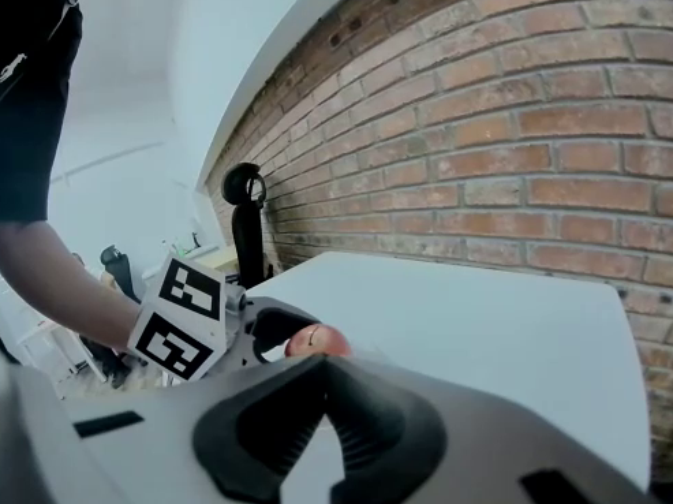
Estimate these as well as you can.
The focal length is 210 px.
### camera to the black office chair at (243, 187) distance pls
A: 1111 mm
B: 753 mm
B

